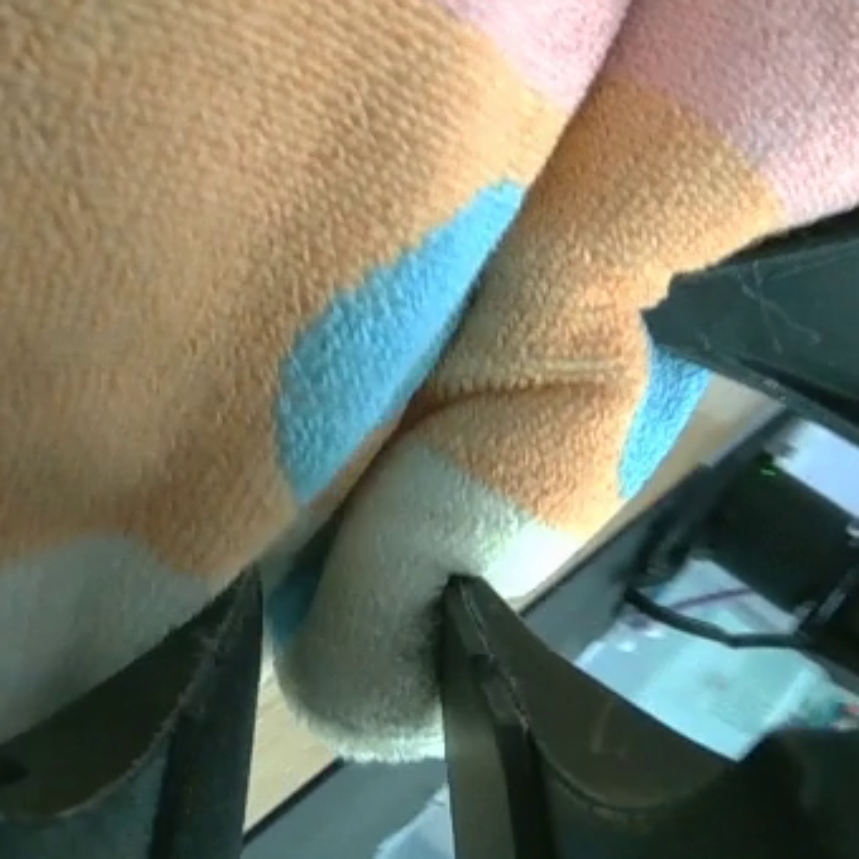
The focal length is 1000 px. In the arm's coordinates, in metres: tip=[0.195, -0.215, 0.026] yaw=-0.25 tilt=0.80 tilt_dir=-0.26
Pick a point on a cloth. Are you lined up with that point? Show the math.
Cloth: pixel (84, 228)
Spot straight below the gripper: (334, 560)
Gap right in the image: about -0.024 m
Gap up in the image: about 0.075 m
Image right, in the arm's axes = (cos(yaw), sin(yaw)) = (cos(-0.25), sin(-0.25)) = (0.969, -0.247)
Image up, in the arm's axes = (-sin(yaw), cos(yaw)) = (0.247, 0.969)
Move = gap right * image right + gap up * image up = -0.024 * (0.969, -0.247) + 0.075 * (0.247, 0.969) = (-0.005, 0.079) m
New position = tip + move = (0.195, -0.215) + (-0.005, 0.079) = (0.190, -0.136) m
Length of the move = sqrt((-0.005)^2 + 0.079^2) = 0.079 m
Lined up (within 0.02 m)? 0.079 >= 0.02, so no
